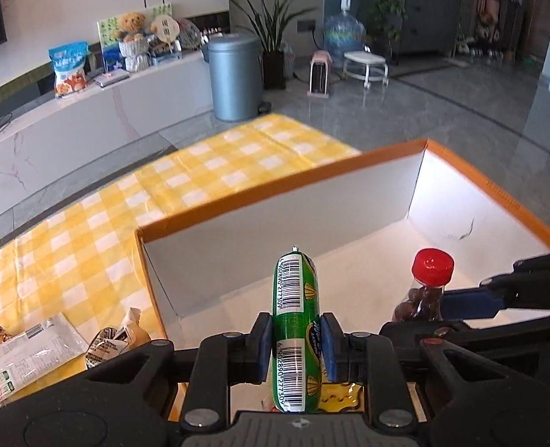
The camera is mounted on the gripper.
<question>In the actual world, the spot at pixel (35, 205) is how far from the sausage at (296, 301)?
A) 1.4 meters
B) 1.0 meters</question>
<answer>A)</answer>
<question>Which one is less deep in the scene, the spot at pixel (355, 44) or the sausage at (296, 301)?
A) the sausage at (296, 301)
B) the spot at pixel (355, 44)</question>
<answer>A)</answer>
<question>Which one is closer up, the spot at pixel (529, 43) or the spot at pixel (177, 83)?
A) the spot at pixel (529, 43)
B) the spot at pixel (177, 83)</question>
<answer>B)</answer>
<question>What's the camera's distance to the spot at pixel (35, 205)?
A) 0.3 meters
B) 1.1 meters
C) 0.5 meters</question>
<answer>B)</answer>
